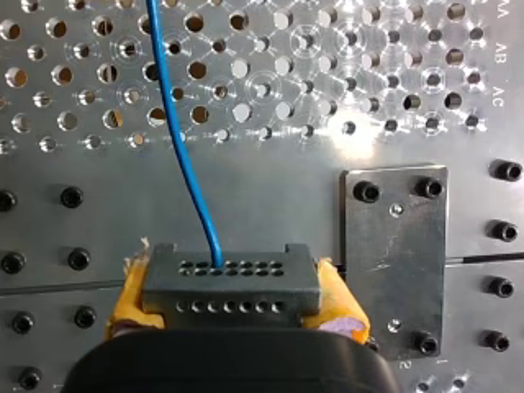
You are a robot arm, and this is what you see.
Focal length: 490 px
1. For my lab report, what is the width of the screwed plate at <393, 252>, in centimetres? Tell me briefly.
Approximately 5 centimetres.
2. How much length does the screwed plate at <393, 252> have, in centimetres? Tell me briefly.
around 10 centimetres
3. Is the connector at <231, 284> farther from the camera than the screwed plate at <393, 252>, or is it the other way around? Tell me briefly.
The screwed plate.
